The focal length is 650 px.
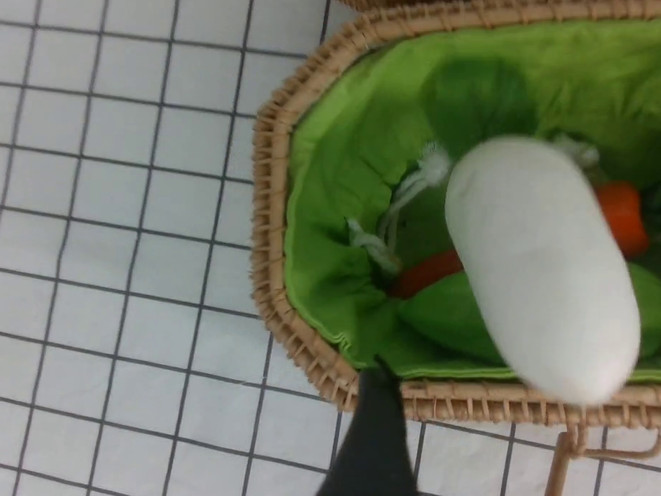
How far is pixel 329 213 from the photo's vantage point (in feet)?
1.065

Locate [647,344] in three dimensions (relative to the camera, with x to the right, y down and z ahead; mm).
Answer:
(153, 46, 320)

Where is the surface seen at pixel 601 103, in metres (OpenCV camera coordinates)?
(0.137, -0.073, 0.337)

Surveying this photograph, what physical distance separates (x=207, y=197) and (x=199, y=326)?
80 mm

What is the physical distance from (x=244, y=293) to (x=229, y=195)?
61 millimetres

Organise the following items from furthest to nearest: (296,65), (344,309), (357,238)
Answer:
(296,65)
(357,238)
(344,309)

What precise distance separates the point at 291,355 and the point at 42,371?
0.728 feet

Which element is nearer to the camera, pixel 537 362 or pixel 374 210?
pixel 537 362

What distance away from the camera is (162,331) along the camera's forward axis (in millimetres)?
399

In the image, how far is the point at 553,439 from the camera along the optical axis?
361 millimetres

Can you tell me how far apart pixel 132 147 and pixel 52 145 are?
5.6 cm

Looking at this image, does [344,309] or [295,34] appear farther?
[295,34]

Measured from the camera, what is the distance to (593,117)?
1.136ft

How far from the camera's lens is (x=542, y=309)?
0.245 meters

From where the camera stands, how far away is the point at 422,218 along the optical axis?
0.375 m

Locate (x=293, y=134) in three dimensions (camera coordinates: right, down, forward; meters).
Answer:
(-0.015, -0.048, 0.273)

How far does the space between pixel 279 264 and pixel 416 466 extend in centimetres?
17.7

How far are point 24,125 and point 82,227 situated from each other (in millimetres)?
81

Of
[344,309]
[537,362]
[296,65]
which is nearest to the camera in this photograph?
[537,362]

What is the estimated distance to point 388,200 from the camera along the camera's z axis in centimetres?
36.0

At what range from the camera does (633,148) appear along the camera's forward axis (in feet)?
1.146

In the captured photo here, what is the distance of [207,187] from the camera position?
15.83 inches

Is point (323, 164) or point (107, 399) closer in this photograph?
point (323, 164)
